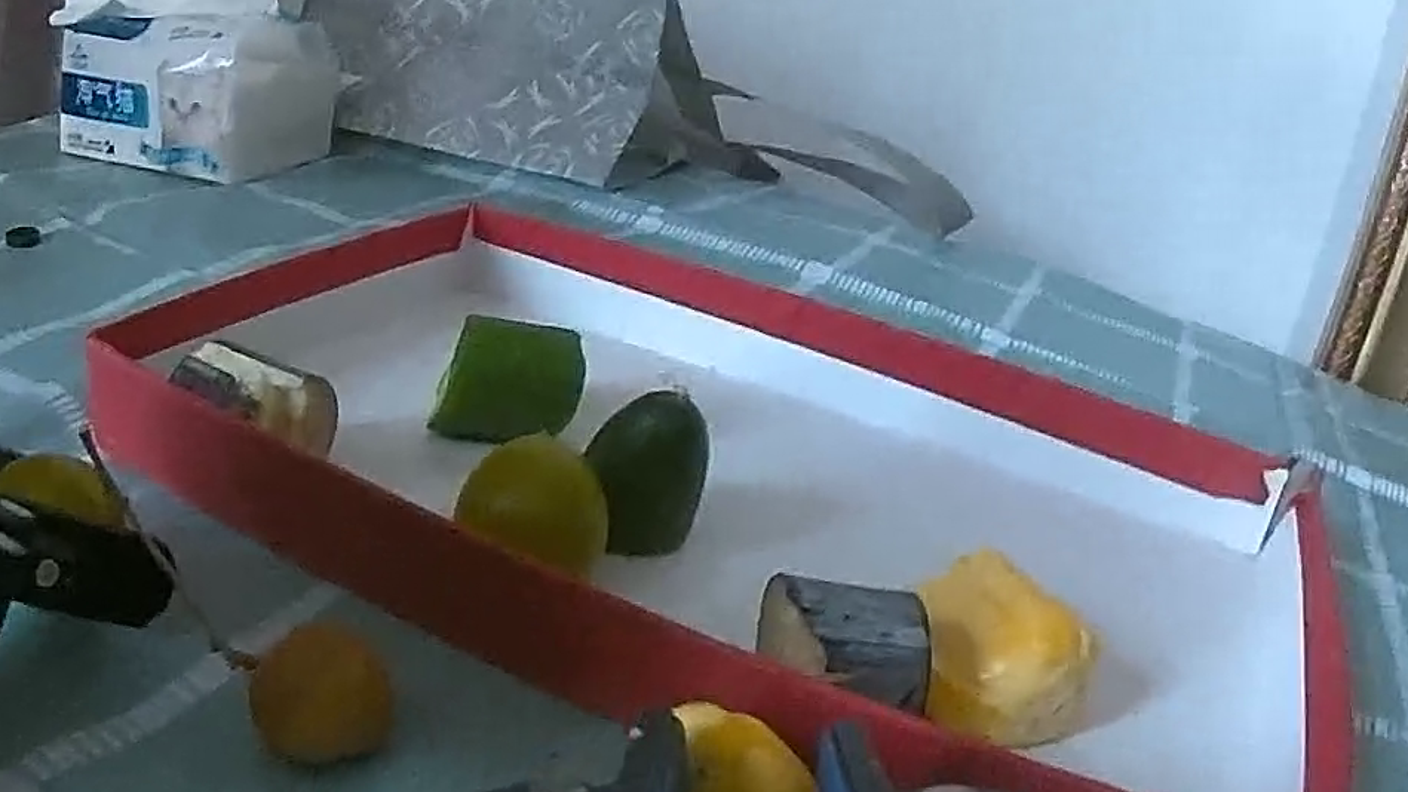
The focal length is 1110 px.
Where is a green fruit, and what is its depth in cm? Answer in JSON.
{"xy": [644, 454], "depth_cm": 26.4}
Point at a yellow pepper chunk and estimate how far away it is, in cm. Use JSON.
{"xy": [1008, 648], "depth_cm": 23.4}
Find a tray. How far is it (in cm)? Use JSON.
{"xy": [876, 448], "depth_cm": 35.9}
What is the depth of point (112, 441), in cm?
26.1
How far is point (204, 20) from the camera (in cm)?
46.8
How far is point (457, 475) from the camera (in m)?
0.293
